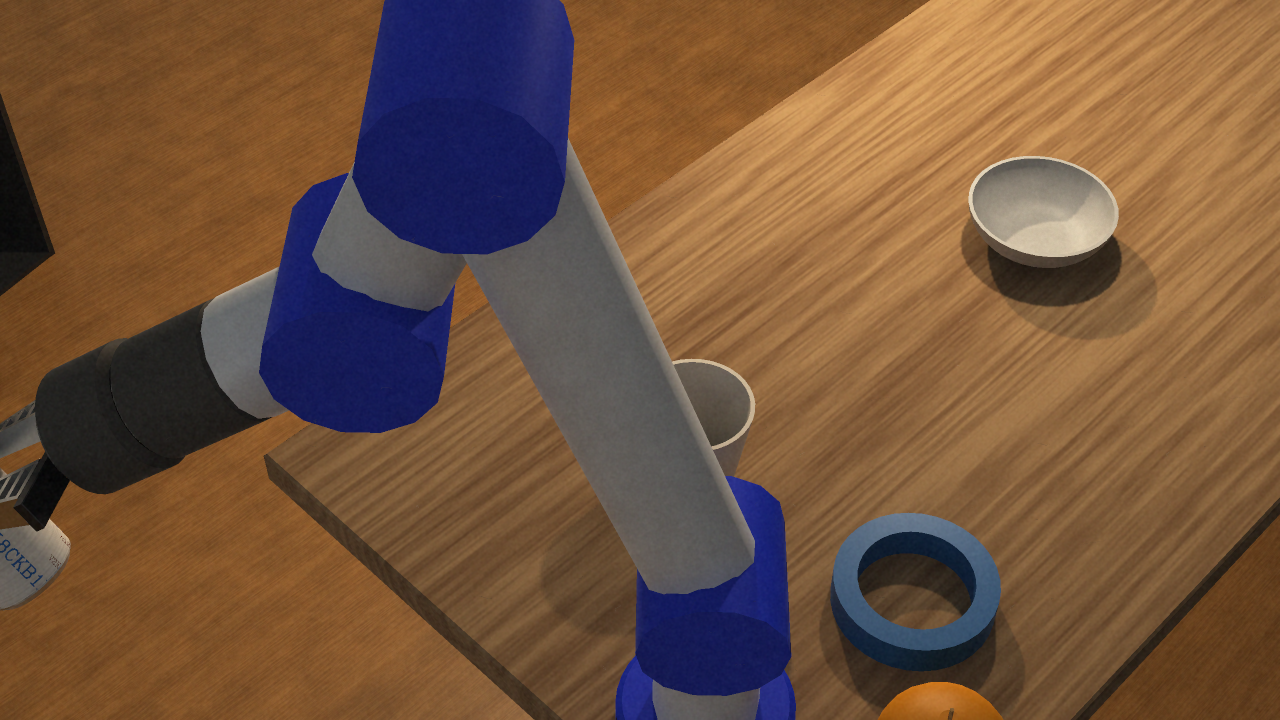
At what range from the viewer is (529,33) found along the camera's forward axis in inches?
27.27

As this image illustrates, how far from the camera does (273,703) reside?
192.5 centimetres

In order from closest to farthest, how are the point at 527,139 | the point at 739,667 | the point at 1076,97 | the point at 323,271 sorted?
the point at 527,139 < the point at 323,271 < the point at 739,667 < the point at 1076,97

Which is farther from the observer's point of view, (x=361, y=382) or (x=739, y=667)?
(x=739, y=667)

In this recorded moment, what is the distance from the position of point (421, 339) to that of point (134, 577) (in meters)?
1.386

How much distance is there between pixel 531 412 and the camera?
124.8cm

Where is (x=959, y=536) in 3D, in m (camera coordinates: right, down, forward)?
(0.209, 0.116, 1.145)

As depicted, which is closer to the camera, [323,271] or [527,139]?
[527,139]

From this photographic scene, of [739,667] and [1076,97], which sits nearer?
[739,667]

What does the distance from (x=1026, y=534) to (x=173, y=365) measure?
0.608 metres

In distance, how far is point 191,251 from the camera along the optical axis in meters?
2.402

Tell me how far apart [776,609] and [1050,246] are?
0.546 metres

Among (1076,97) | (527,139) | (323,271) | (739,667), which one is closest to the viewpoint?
(527,139)

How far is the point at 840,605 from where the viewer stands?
1.111 m

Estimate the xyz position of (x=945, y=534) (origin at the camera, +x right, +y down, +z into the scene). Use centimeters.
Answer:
(20.0, 11.4, 114.6)

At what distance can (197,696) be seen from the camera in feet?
6.334

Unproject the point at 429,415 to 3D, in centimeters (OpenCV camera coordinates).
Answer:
(-15.0, 4.0, 124.6)

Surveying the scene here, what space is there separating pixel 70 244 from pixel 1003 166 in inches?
58.59

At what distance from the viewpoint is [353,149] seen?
2.545 meters

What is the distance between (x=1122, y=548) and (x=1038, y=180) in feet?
1.135

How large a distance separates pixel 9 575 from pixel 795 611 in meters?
0.487

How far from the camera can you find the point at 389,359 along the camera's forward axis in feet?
2.551

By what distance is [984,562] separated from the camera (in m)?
1.131
